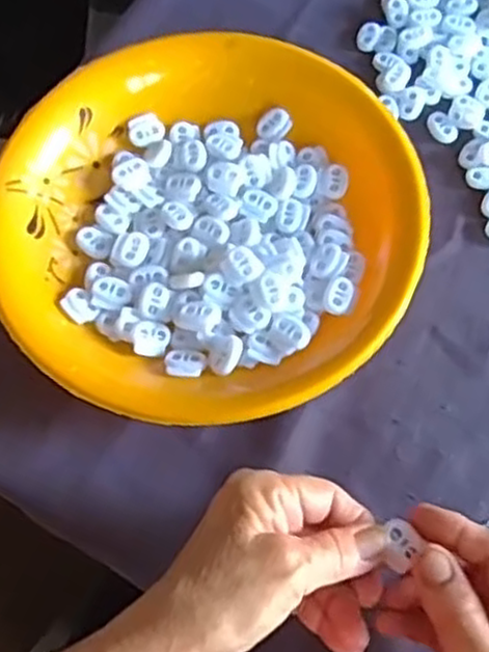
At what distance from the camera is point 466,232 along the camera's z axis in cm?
45.0

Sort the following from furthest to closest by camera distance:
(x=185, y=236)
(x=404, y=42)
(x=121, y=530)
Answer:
(x=404, y=42), (x=185, y=236), (x=121, y=530)

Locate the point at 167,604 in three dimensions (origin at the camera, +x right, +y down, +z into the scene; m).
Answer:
(-0.029, 0.107, 0.298)

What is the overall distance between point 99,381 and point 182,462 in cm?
6.2

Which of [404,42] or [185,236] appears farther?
[404,42]

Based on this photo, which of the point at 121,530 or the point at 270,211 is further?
the point at 270,211

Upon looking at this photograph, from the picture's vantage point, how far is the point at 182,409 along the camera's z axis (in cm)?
39.0

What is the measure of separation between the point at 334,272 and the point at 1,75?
1.732 feet

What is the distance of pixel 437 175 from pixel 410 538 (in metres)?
0.233

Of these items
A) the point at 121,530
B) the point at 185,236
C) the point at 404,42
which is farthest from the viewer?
the point at 404,42

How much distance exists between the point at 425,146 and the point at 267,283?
0.505 feet

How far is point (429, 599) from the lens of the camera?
0.316 meters

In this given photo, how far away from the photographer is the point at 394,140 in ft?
1.402

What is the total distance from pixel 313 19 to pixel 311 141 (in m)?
0.113

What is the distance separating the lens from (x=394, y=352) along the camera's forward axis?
42.4 centimetres

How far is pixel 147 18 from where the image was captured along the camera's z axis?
20.37 inches

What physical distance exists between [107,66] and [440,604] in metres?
0.355

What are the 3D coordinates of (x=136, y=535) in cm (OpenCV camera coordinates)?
(-5.6, 10.8, 40.0)

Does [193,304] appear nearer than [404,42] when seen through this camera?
Yes

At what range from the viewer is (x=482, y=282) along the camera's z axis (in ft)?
1.437

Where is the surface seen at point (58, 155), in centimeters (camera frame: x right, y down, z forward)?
(-11.2, -10.3, 45.5)

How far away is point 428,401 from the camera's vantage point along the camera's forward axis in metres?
0.414

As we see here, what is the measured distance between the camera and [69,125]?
45.8 centimetres
